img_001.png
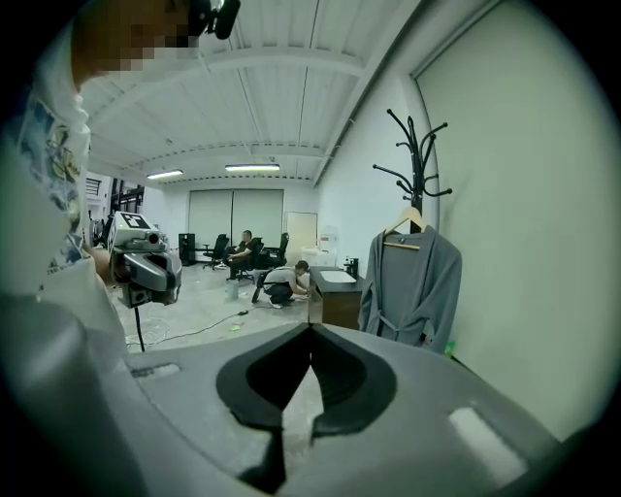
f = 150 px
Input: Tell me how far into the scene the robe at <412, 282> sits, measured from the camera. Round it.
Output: Approx. 0.4 m.
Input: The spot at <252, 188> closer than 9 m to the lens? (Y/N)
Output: Y.
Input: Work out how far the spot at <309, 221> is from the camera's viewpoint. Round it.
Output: Approx. 4.2 m.
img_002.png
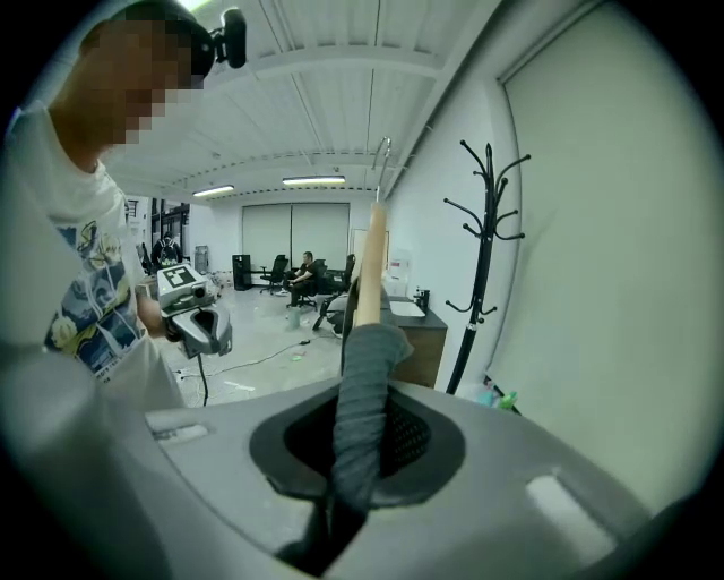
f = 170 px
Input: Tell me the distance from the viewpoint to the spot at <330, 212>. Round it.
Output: Approx. 4.3 m.
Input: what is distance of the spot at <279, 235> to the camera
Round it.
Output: Approx. 4.4 m.
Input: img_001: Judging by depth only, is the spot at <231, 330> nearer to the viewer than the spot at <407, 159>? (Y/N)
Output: N.
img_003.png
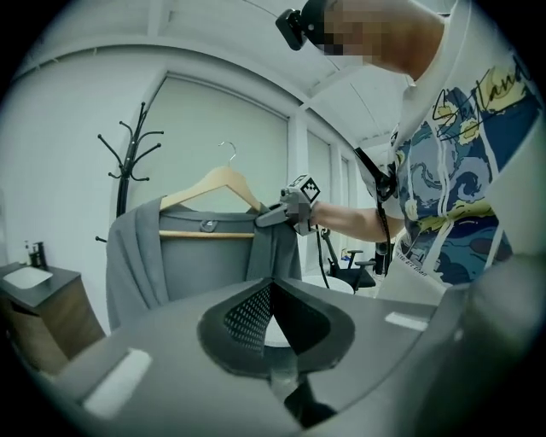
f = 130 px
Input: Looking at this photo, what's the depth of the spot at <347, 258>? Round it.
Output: Approx. 1.8 m.
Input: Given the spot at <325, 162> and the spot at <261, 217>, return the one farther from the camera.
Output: The spot at <325, 162>.
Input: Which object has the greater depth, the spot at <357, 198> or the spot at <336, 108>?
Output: The spot at <357, 198>.
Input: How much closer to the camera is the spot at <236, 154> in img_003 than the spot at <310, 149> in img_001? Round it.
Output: 1.6 m.
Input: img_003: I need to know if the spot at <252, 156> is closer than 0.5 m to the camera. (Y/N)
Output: N.
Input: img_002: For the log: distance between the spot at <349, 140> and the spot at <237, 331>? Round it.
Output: Approx. 3.3 m.
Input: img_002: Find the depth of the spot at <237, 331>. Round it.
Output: Approx. 2.2 m.
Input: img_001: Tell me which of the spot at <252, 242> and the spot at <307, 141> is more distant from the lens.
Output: The spot at <252, 242>.
